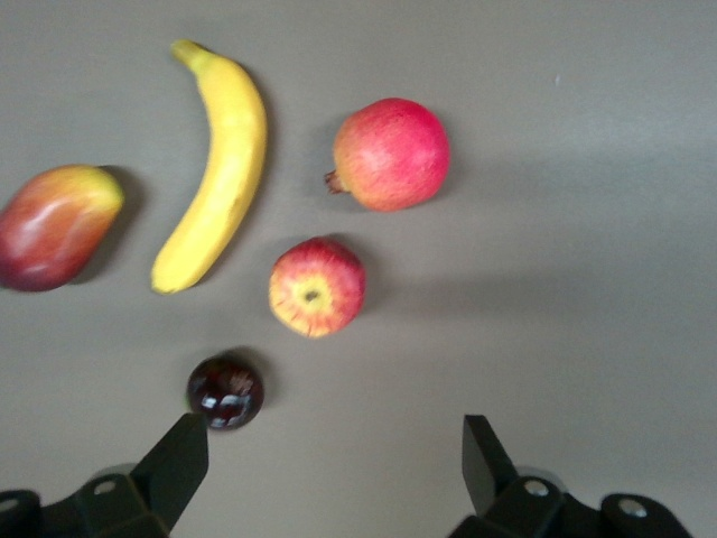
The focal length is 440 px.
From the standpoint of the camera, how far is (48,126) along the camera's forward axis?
1.132 feet

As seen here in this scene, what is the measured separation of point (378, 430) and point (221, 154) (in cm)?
26.4

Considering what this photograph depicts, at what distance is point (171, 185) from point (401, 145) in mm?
198

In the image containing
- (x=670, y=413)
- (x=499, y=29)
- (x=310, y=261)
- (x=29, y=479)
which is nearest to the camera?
(x=310, y=261)

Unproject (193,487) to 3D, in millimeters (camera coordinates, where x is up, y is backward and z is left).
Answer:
(-69, -140, 55)

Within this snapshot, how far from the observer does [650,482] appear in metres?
0.383

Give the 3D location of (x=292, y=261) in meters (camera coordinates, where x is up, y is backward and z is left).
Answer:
(0.008, -0.297, 0.047)

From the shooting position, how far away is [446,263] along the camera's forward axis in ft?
1.157

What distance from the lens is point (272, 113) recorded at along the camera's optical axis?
0.336 meters

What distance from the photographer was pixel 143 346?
1.249 feet

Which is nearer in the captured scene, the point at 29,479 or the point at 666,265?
the point at 666,265

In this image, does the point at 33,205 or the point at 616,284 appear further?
the point at 616,284

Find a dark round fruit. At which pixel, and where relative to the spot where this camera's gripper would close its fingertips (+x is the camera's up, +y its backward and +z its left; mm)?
[225,392], offset (-29, -168, 94)

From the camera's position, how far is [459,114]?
12.93 inches

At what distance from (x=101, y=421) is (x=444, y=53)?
433 mm

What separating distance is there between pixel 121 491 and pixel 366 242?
0.269 meters

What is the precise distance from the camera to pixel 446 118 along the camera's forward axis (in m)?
0.330

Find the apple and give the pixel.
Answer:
(317, 286)

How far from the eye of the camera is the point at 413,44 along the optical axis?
1.050 ft
